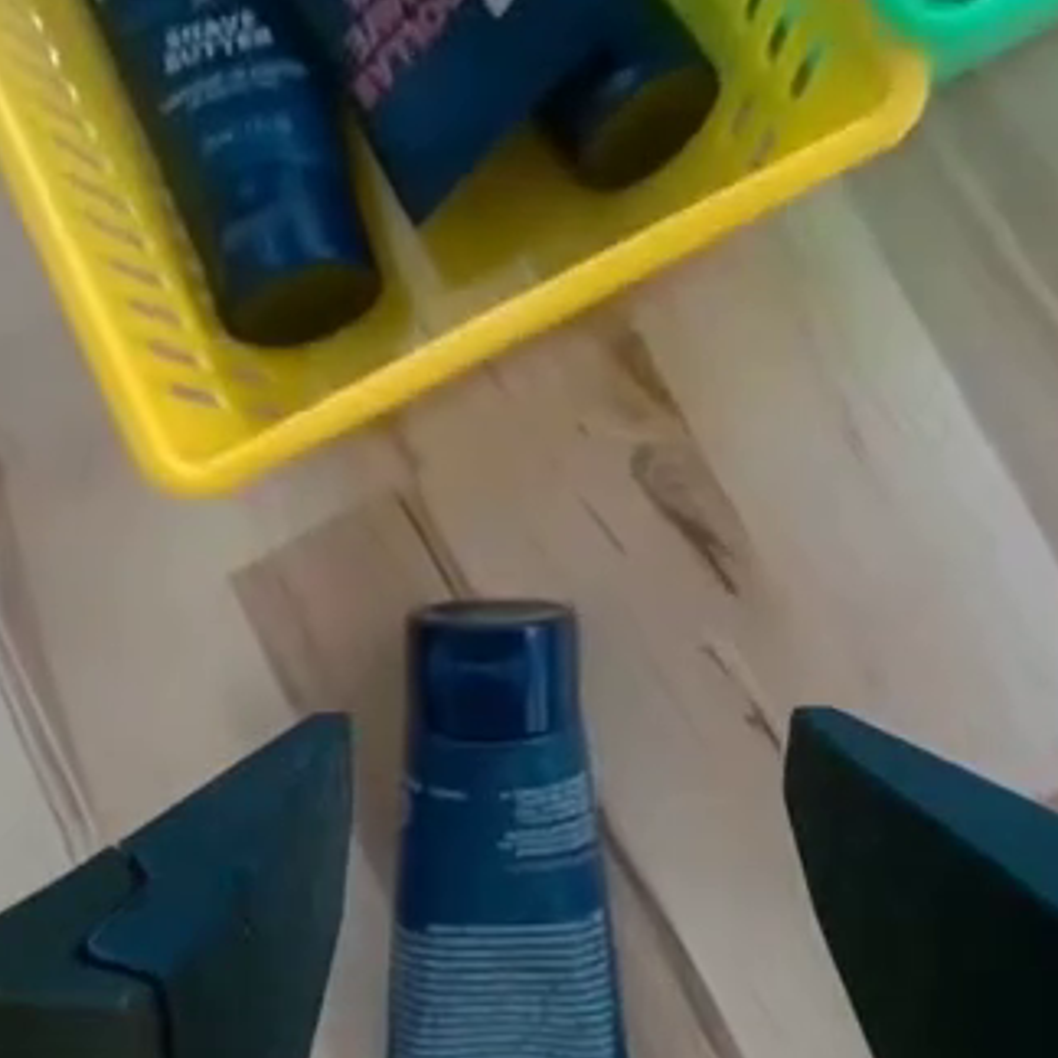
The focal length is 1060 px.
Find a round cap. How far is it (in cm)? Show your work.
Position in the image: (491, 648)
Opposite edges: (413, 671), (576, 671)
Size in the image = 576 − 413 = 163 px
Actual size ≈ 2.6 cm
Depth = focal length × actual size ÷ size in the image = 1060 × 2.6 ÷ 163 = 16.9 cm
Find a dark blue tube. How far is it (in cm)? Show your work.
Position in the image: (507, 1036)
Opposite edges: (400, 876), (602, 876)
Size in the image = 602 − 400 = 202 px
Actual size ≈ 3.3 cm
Depth = focal length × actual size ÷ size in the image = 1060 × 3.3 ÷ 202 = 17.3 cm
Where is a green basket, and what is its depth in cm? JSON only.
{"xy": [971, 31], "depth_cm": 13.1}
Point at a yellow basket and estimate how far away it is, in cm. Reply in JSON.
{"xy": [537, 243], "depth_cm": 18.7}
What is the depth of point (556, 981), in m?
0.174
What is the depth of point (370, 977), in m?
0.194
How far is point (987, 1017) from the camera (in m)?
0.072
